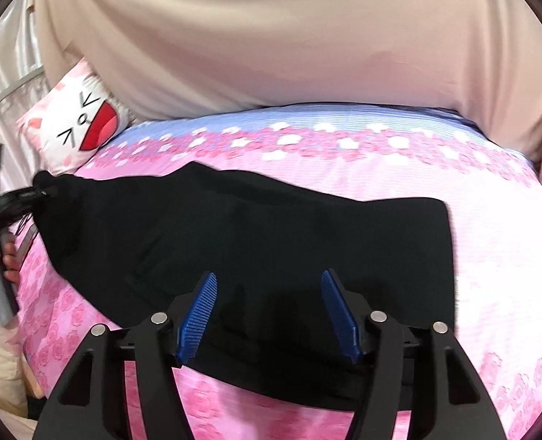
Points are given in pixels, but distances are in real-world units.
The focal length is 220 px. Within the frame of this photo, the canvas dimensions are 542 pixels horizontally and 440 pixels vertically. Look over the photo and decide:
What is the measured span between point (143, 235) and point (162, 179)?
3.94 inches

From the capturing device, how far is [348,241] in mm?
186

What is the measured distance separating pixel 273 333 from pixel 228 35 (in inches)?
16.96

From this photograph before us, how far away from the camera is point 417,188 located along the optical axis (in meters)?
0.24

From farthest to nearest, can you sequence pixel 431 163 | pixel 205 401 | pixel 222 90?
pixel 222 90, pixel 431 163, pixel 205 401

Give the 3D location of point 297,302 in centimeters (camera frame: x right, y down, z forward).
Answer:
(2.0, 6.1, 15.7)

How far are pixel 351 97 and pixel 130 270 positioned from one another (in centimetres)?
46.8

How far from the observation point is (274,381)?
0.12m

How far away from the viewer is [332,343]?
0.13 meters

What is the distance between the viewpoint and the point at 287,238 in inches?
7.91

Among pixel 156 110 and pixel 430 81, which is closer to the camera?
pixel 430 81

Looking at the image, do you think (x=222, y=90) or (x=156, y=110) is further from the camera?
(x=156, y=110)

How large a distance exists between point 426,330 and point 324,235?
0.14 m

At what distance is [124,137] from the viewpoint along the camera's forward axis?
1.933 feet

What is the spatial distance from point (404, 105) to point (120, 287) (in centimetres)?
58.3

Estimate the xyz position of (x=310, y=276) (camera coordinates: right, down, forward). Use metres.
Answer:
(0.031, 0.045, 0.171)

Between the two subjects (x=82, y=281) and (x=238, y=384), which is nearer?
(x=238, y=384)

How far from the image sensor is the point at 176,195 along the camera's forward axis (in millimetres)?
269

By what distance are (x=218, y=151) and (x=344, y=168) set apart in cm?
22.2

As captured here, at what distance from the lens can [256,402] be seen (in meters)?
0.12

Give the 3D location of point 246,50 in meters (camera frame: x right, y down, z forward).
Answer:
(-0.043, -0.300, 0.309)

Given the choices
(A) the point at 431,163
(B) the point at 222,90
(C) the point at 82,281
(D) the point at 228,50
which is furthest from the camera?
(B) the point at 222,90

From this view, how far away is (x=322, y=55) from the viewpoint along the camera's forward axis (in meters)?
0.29
